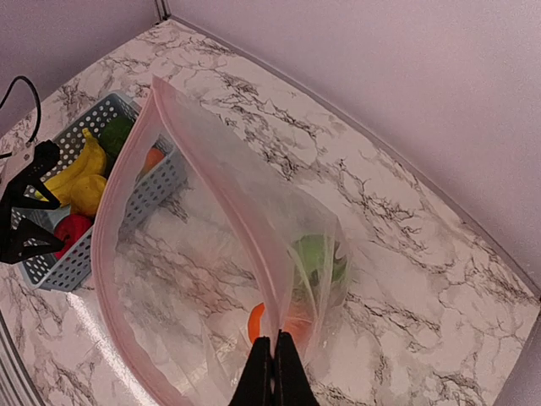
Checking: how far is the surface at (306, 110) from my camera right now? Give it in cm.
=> That's 51 cm.
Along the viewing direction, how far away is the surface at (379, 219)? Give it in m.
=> The surface at (379, 219) sits about 0.42 m away.
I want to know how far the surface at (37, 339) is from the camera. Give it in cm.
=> 33 cm, roughly.
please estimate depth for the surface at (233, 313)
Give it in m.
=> That's 0.36 m.
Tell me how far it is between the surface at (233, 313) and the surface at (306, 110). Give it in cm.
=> Close to 37 cm.
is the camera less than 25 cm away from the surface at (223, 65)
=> No.
